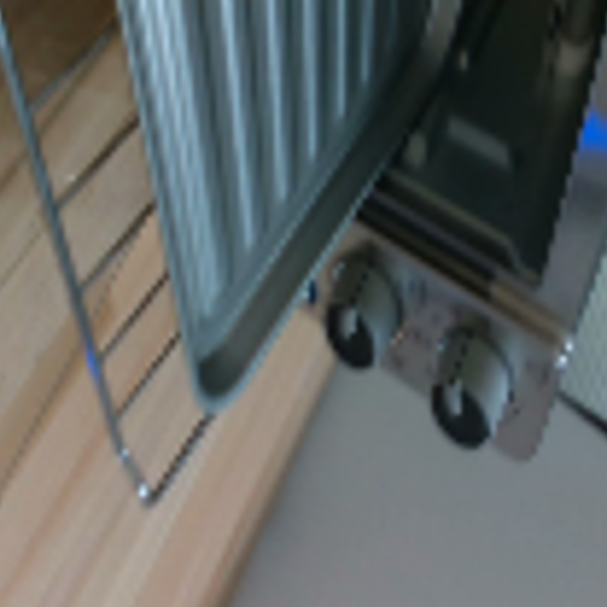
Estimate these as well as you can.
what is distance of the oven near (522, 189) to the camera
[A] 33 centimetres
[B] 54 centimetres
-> A
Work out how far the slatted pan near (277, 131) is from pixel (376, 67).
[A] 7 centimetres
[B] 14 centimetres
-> A
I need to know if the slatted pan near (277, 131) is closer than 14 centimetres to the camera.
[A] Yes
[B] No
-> B
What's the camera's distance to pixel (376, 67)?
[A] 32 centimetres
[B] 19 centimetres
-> A
